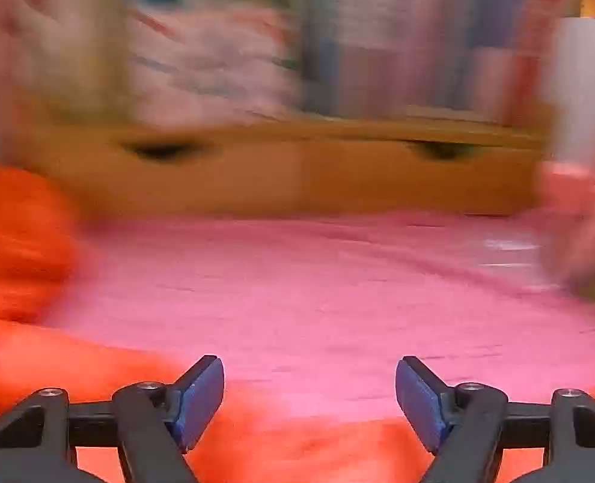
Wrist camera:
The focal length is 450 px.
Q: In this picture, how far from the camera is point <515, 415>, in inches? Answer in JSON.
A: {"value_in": 3.1}
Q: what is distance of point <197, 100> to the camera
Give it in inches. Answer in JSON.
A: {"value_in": 14.7}
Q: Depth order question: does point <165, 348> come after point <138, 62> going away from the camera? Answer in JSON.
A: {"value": false}
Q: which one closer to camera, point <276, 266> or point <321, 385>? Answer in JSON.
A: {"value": "point <321, 385>"}
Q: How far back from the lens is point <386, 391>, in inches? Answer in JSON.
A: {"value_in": 10.6}
